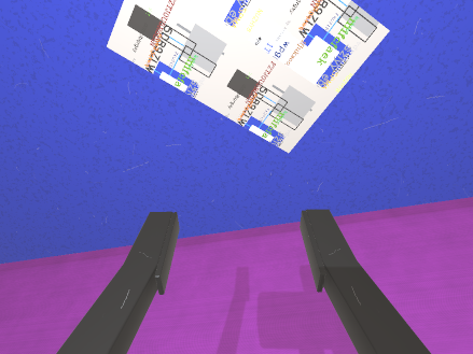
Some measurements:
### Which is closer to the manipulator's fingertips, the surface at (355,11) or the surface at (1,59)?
The surface at (355,11)

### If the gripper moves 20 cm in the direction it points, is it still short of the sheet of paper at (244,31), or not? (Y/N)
Y

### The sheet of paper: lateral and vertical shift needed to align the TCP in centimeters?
0.9 cm right, then 4.1 cm up

